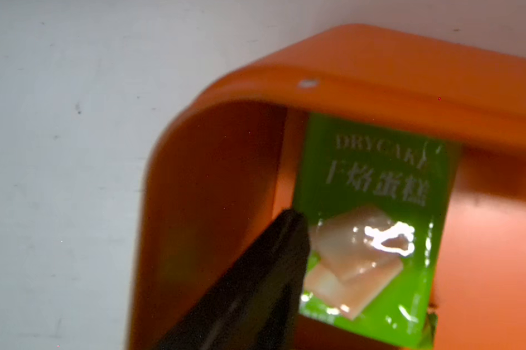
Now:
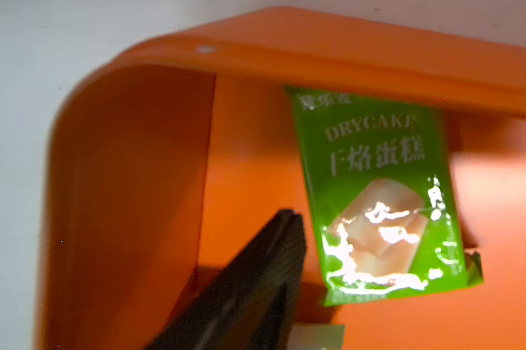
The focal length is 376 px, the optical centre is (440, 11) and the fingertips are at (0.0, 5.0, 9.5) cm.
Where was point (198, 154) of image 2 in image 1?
[271, 179]
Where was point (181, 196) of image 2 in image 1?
[251, 221]
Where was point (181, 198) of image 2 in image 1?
[251, 223]
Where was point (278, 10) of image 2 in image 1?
[353, 29]
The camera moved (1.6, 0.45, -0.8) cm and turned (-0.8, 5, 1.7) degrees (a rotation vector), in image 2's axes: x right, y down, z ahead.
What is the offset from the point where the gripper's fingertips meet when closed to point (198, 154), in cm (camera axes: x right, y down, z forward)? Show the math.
Same point in image 1: (271, 179)
Lens distortion: small
Corrected for the turn = (271, 179) rotated by (0.8, -5, -1.7) degrees = (236, 186)
Parallax in x = 236 - 198 = 38 px
Pixels from centre = 236 - 440 = -204 px
Depth = (focal length × move right - pixels from centre × move ahead) / parallax = (376 × 1.6 - (-204) × (-0.8)) / 38 = (601.6 - 163.2) / 38 = 438.4 / 38 = 11.5 cm
Right of the camera ≈ -7.4 cm
Down from the camera ≈ 4.1 cm
Offset = (right, down, depth) - fingertips = (-7.4, 4.1, 11.5) - (0.0, 5.0, 9.5) = (-7.4, -0.9, 2.0) cm
Between the fingers? no
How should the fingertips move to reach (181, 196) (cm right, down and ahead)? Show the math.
Same point in image 1: (251, 221)
Lens distortion: small
Corrected for the turn = (251, 221) rotated by (0.8, -5, -1.7) degrees = (216, 230)
Parallax in x = 216 - 181 = 35 px
Pixels from centre = 216 - 440 = -224 px
Depth = (focal length × move right - pixels from centre × move ahead) / parallax = (376 × 1.6 - (-224) × (-0.8)) / 35 = (601.6 - 179.2) / 35 = 422.4 / 35 = 12.1 cm
Right of the camera ≈ -8.4 cm
Down from the camera ≈ 5.6 cm
Offset = (right, down, depth) - fingertips = (-8.4, 5.6, 12.1) - (0.0, 5.0, 9.5) = (-8.4, 0.6, 2.6) cm
Between the fingers? no
